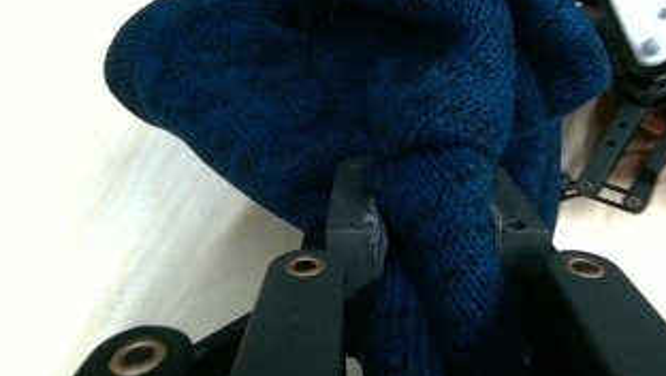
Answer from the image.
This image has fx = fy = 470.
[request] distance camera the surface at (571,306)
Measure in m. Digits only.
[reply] 0.061
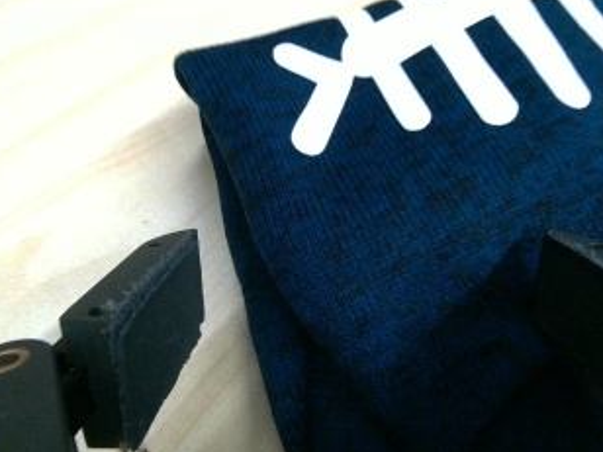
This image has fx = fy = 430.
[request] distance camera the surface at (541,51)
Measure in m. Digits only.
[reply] 0.130
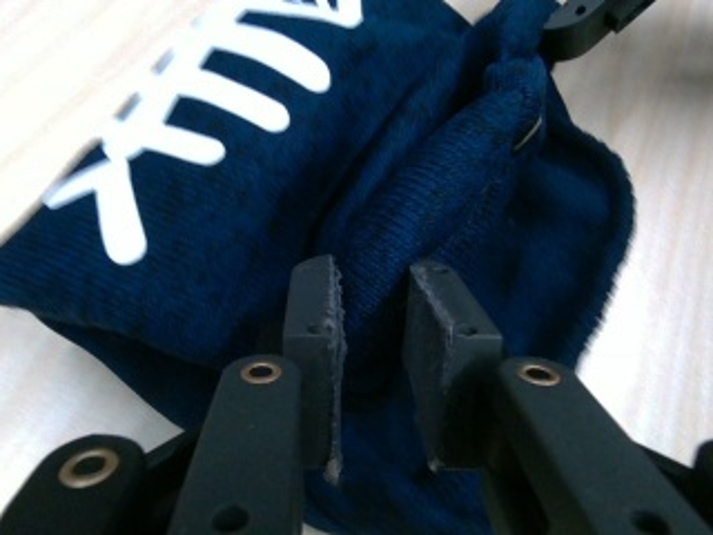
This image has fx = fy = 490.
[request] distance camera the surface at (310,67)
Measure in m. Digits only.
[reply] 0.130
